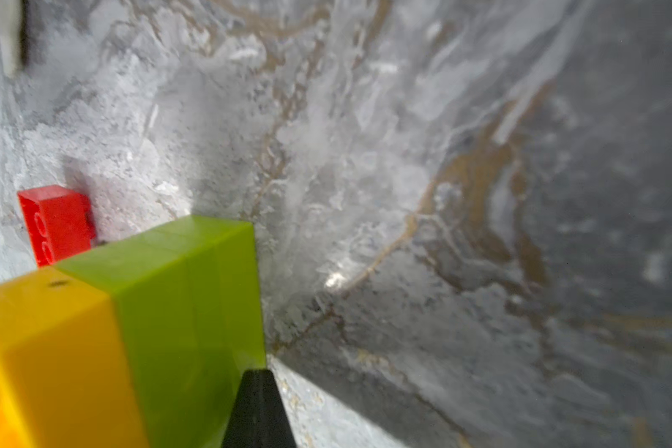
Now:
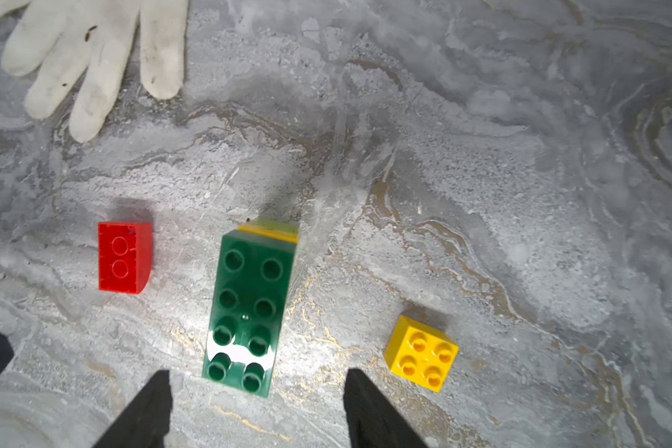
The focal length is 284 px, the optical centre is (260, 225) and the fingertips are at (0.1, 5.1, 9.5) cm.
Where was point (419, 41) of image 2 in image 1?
out of view
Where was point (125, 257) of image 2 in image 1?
[48, 240]
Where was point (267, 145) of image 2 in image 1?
[192, 48]
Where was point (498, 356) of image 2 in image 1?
out of view
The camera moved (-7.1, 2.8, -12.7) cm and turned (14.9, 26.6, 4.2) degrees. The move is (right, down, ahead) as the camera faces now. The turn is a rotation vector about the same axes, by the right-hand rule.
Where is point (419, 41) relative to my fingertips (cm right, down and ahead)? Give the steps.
Same point in image 1: out of view, so can't triangulate
Depth by eye ≈ 19.0 cm
Right of the camera ≈ 10.7 cm
Down from the camera ≈ -11.5 cm
Offset = (right, down, depth) - fingertips = (10.7, -11.5, 19.0) - (0.1, 5.1, 9.5) = (10.6, -16.6, 9.5) cm
Between the fingers? no
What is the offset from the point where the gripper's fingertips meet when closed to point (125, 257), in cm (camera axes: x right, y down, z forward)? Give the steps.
Same point in image 1: (48, 240)
Lens distortion: small
Corrected for the turn = (48, 240) rotated by (-14.9, -26.6, -4.2) degrees = (-345, 404)
Parallax in x = -345 - 125 = -470 px
Pixels from centre = -345 - 260 = -605 px
Depth = (focal length · move right - pixels from centre · move ahead) / parallax = (284 · (-7.1) - (-605) · (-12.7)) / (-470) = (-2016.4 - 7683.5) / (-470) = -9699.9 / (-470) = 20.6 cm
Right of the camera = (x - centre x) · depth / focal length = (125 - 260) · 20.6 / 284 = -9.8 cm
Down from the camera = (y - centre y) · depth / focal length = (257 - 225) · 20.6 / 284 = 2.3 cm
Offset = (right, down, depth) - fingertips = (-9.8, 2.3, 20.6) - (0.1, 5.1, 9.5) = (-9.9, -2.8, 11.1) cm
Between the fingers? no
